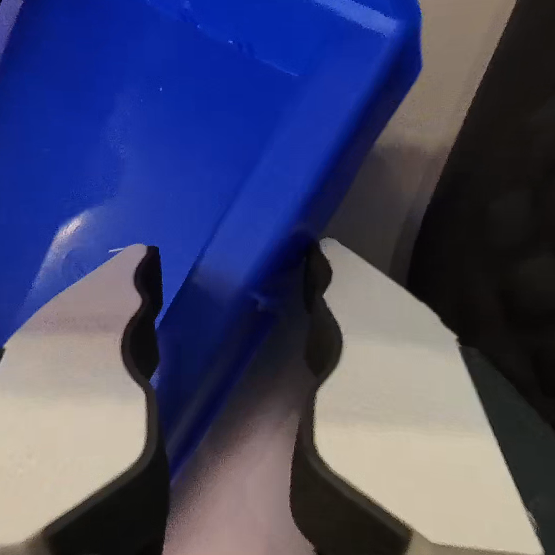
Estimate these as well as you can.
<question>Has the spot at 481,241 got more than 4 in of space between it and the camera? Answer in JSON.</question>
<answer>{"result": true}</answer>
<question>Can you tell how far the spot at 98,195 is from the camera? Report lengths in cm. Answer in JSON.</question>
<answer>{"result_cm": 18.0}</answer>
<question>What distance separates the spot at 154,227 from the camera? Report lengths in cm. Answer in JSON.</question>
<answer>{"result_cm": 17.3}</answer>
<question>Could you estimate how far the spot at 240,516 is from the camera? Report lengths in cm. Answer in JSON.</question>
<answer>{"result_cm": 16.5}</answer>
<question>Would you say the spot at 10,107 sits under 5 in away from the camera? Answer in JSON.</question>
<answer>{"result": false}</answer>
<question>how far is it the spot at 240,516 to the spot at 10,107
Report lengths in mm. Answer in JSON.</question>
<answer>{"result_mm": 170}</answer>
